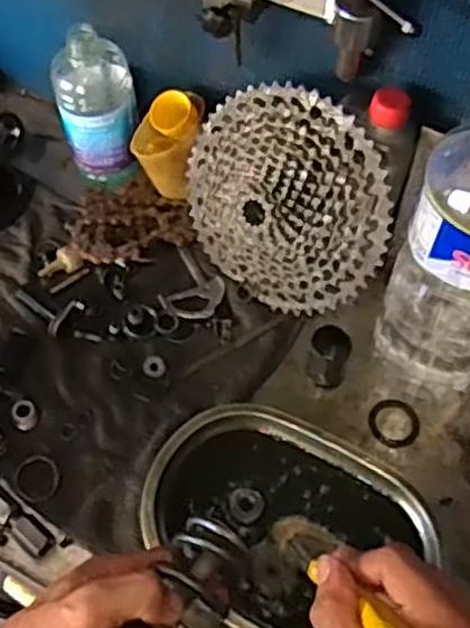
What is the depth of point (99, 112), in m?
0.719
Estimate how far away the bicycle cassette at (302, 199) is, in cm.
65.3
